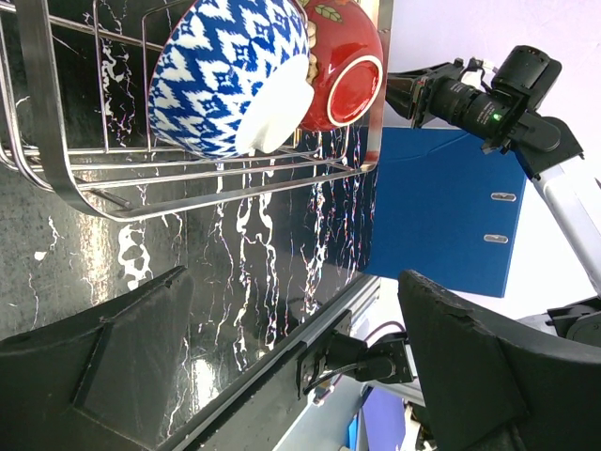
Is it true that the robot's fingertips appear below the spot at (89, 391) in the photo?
no
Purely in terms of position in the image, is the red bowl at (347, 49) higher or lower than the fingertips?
higher
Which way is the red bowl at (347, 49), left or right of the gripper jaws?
right
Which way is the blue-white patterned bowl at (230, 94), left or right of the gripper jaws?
left
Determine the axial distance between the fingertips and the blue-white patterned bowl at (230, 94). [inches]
3.4 inches
